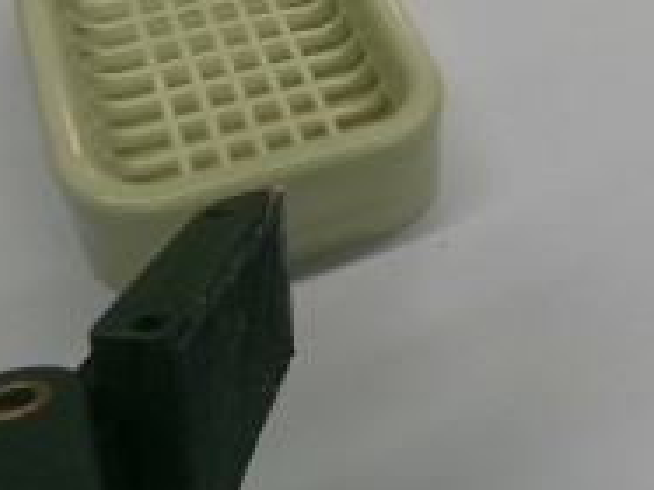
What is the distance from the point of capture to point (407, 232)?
186 mm

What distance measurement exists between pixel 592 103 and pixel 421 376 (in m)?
0.098

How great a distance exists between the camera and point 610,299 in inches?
6.85

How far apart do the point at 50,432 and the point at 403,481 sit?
10.0cm

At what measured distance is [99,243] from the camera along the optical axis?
0.167m

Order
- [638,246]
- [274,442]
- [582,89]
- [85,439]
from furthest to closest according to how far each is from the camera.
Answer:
[582,89], [638,246], [274,442], [85,439]

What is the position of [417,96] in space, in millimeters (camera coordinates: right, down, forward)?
(20, -33, 167)

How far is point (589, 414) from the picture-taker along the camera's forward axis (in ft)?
0.524

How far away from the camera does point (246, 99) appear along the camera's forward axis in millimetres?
188

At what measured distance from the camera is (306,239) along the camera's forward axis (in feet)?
0.579

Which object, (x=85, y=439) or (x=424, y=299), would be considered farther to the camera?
(x=424, y=299)

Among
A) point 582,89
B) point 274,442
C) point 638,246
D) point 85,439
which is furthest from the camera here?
point 582,89

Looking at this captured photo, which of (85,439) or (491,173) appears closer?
(85,439)

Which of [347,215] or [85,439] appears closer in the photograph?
[85,439]

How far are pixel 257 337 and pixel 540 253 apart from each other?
0.109 m

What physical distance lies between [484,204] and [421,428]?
61 mm

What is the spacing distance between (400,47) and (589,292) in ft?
0.241

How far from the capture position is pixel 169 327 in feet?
0.237

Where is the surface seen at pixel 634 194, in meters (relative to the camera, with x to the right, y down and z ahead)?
(0.081, -0.013, 0.190)

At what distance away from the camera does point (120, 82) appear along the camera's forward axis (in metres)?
0.192

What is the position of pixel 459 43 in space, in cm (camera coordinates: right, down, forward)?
(4.0, -6.0, 22.2)

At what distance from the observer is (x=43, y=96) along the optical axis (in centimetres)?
17.1
